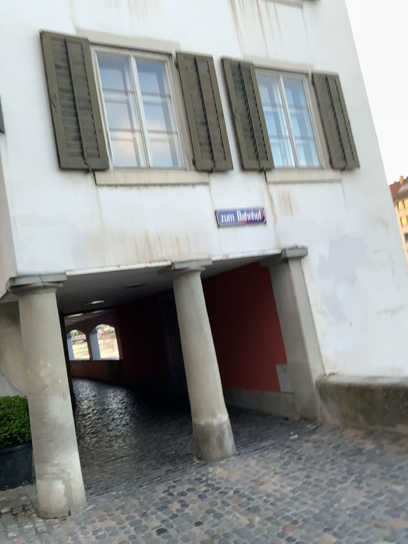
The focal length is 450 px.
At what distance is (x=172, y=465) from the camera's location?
15.7ft

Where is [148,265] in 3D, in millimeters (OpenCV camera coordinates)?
(-589, -5, 4934)

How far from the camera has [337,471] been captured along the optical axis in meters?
4.00

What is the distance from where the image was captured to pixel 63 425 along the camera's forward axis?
4273mm

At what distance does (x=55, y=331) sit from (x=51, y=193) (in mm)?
1390

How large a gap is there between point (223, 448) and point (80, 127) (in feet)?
12.1

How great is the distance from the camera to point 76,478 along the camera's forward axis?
13.8 ft

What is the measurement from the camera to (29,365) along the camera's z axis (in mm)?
4277

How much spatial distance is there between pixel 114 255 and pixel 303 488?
283cm

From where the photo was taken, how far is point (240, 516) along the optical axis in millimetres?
3500

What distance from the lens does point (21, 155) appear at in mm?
4488

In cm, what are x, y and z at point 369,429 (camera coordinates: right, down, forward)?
(182, 178, 497)

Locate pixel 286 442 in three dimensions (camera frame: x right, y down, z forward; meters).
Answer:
(0.91, 1.92, 4.95)

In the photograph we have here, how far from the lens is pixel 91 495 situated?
4.33 meters

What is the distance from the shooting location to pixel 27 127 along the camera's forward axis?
4531mm
